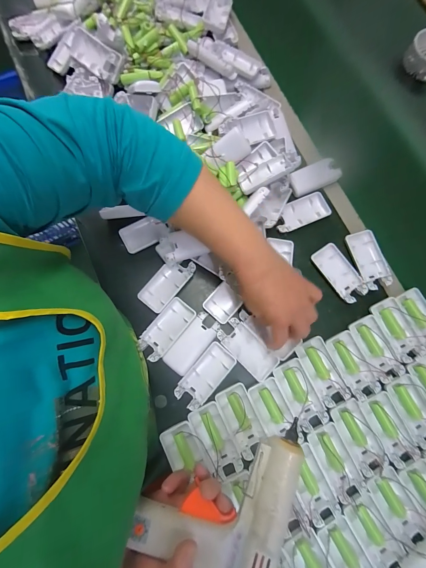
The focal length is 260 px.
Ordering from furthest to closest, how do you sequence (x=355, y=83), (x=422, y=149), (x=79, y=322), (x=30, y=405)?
(x=355, y=83) > (x=422, y=149) > (x=79, y=322) > (x=30, y=405)

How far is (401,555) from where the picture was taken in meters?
0.337

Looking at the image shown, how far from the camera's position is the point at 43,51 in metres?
0.498

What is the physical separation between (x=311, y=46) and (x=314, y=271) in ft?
1.834

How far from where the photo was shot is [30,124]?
21.1 centimetres

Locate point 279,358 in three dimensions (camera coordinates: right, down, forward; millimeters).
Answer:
(100, 112, 382)

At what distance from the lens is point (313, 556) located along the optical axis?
337 mm

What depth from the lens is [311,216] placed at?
0.433 m

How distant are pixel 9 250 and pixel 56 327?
0.071 meters

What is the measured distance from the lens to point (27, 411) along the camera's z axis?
7.54 inches

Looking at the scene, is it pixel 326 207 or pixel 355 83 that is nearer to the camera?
pixel 326 207

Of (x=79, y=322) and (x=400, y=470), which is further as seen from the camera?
(x=400, y=470)

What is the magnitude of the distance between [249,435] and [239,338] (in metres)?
0.136

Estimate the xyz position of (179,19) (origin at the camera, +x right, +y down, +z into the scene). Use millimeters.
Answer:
(-63, -498, 483)

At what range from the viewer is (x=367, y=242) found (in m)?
0.421

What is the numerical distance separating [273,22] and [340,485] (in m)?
0.906

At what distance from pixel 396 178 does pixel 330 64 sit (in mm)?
309

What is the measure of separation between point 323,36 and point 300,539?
3.037 feet

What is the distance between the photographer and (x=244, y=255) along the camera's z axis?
0.301m

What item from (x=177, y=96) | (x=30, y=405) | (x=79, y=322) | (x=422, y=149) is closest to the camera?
(x=30, y=405)

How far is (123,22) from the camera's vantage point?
0.452 m

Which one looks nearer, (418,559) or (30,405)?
(30,405)

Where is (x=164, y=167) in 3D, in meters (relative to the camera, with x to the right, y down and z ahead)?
(-0.050, -0.120, 0.263)
